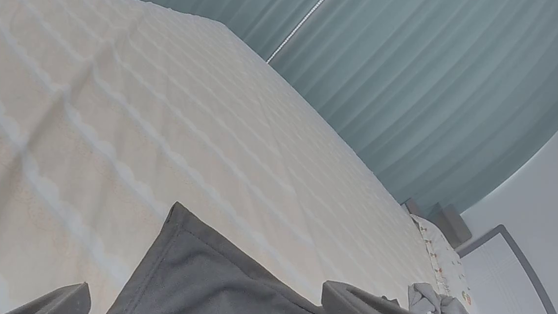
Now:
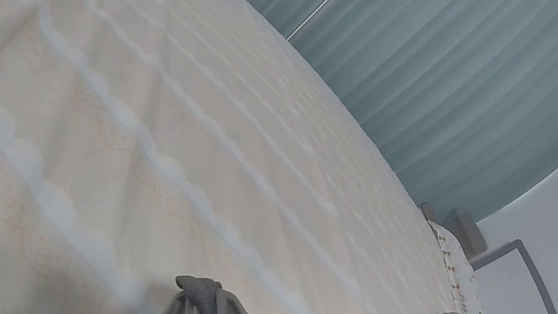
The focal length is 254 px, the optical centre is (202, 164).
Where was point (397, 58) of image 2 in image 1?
[369, 68]
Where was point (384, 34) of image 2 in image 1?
[356, 47]
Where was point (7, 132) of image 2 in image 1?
[96, 141]
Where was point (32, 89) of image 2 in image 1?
[102, 118]
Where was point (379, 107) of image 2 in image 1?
[358, 112]
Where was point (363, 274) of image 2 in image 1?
[318, 235]
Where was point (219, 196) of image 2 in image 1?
[207, 175]
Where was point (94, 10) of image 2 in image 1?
[121, 63]
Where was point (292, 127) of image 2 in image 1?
[261, 135]
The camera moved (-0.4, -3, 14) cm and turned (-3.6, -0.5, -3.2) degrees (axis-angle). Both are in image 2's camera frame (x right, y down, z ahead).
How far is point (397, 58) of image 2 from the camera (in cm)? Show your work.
Match in image 1: (369, 68)
Lens distortion: too large to triangulate
Estimated depth: about 100.8 cm
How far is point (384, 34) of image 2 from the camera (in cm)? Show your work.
Match in image 1: (356, 47)
Lens distortion: too large to triangulate
Estimated depth: about 98.4 cm
